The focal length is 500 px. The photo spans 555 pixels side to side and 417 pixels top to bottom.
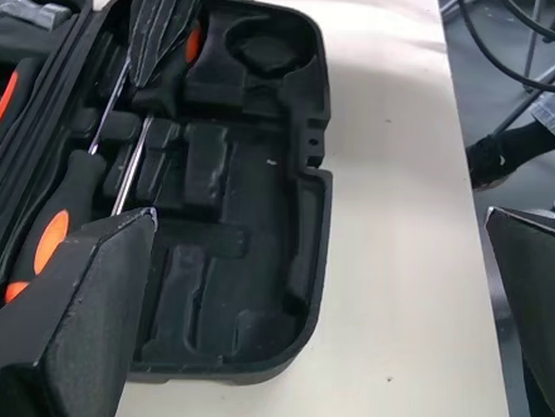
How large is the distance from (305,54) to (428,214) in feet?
0.408

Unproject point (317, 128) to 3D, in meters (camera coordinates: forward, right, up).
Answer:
(0.261, 0.021, 0.042)

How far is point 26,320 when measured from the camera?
0.063m

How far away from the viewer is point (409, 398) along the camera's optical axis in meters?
0.209

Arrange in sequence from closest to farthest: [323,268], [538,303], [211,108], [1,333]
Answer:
[1,333], [538,303], [323,268], [211,108]

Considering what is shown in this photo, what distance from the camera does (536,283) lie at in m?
0.085

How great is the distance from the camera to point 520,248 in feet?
0.300

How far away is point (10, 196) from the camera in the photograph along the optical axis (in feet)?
0.716

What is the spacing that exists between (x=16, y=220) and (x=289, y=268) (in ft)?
0.392

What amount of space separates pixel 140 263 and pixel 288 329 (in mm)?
122

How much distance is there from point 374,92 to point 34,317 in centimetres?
28.0

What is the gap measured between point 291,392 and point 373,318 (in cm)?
5.1

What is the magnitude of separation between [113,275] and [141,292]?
0.017 m

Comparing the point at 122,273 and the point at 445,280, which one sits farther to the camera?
the point at 445,280

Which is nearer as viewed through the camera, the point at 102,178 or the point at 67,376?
the point at 67,376

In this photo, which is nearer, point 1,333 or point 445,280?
point 1,333

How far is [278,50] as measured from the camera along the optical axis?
1.015 feet

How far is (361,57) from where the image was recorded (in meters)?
0.331

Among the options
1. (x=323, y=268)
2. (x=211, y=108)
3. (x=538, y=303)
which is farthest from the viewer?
(x=211, y=108)

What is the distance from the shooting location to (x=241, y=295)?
0.220 metres

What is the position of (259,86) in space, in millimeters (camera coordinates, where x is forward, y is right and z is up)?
(290, -11, 72)

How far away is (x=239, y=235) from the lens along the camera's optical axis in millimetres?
242

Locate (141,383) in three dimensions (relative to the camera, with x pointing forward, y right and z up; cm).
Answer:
(19.6, -5.3, -6.9)
